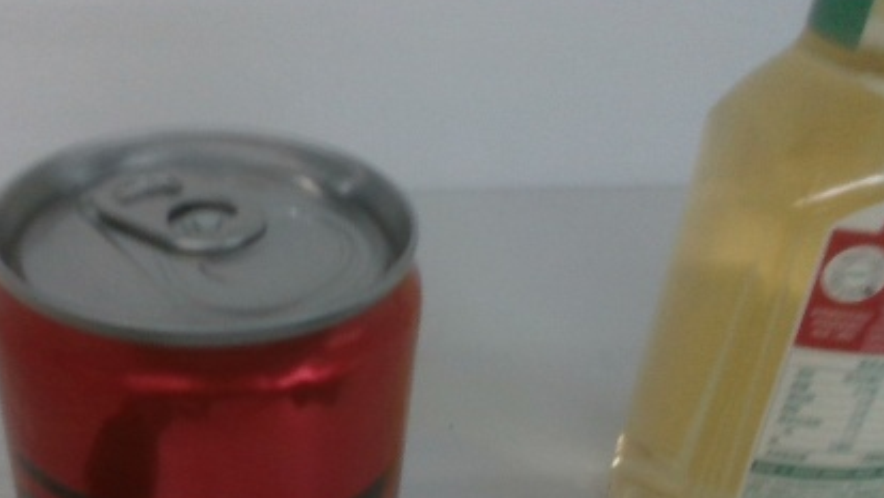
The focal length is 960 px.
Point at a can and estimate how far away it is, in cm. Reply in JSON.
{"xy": [201, 443], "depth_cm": 11.5}
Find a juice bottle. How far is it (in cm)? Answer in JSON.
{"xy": [838, 336], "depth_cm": 20.1}
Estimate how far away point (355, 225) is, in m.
0.168
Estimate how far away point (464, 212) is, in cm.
46.0
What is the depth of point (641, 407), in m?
0.264
